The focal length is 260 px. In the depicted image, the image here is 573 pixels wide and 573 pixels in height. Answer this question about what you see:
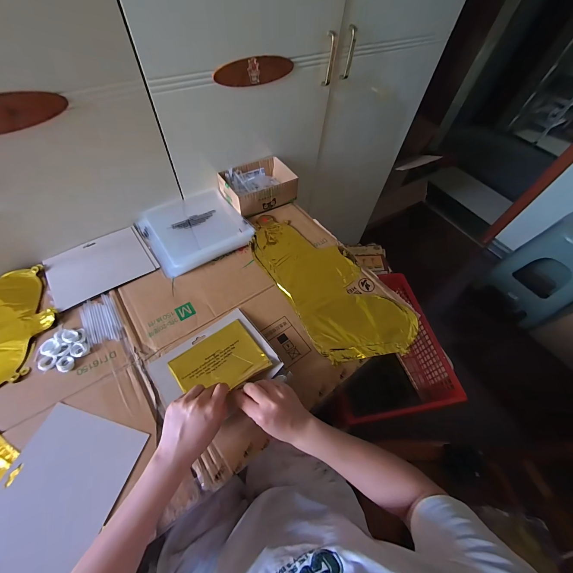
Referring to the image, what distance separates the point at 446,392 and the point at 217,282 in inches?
31.27

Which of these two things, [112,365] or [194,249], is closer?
[112,365]

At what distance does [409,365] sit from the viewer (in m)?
0.96

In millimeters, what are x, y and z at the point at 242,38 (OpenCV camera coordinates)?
(-99, -558, 575)

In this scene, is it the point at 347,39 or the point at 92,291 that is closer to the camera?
the point at 92,291

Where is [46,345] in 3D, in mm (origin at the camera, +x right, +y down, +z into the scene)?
(-433, 107, 462)

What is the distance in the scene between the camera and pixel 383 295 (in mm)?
587

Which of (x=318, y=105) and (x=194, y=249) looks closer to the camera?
(x=194, y=249)

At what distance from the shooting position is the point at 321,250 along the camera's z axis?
64.5 cm

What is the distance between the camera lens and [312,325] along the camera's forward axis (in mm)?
530

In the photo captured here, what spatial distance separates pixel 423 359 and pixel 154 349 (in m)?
0.86

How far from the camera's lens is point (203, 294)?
55.0 centimetres

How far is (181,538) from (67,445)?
255 mm

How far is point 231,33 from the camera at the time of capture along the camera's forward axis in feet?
1.87

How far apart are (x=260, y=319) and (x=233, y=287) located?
0.325 ft

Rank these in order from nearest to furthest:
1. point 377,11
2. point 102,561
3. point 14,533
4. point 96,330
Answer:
point 102,561, point 14,533, point 96,330, point 377,11

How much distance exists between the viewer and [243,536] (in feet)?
1.25

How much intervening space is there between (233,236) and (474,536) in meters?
0.62

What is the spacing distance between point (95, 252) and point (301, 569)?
26.34 inches

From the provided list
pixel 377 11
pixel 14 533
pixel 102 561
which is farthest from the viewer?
pixel 377 11

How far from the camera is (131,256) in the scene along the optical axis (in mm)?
591

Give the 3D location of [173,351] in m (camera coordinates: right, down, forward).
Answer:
(-0.213, 0.123, 0.481)

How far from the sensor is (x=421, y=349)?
912 mm
